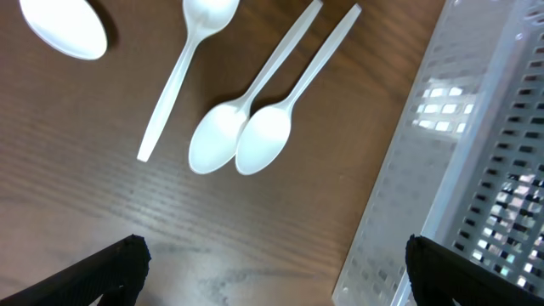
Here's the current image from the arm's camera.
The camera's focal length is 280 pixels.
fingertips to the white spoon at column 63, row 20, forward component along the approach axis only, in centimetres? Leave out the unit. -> 12.9
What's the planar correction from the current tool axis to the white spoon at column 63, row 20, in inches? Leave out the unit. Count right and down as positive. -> -5.5, -2.8
